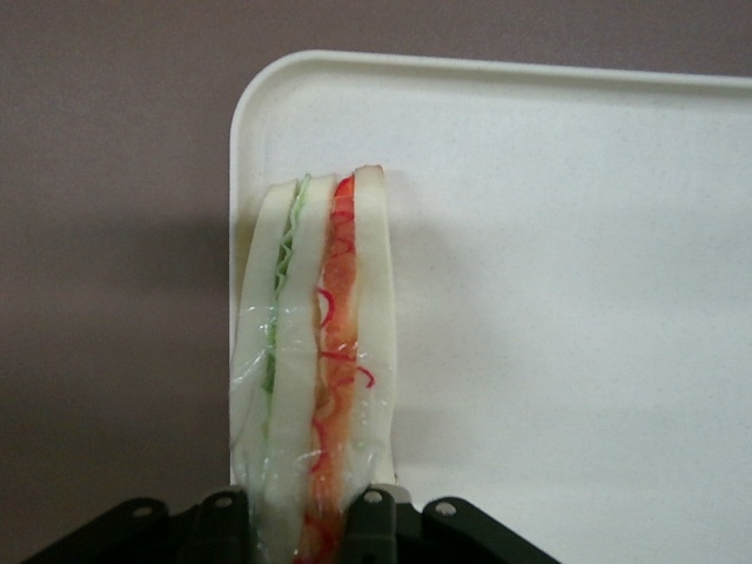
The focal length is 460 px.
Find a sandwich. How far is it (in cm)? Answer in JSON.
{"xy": [314, 353], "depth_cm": 12.9}
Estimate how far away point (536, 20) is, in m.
0.174
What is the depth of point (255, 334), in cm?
13.5
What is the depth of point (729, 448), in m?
0.200
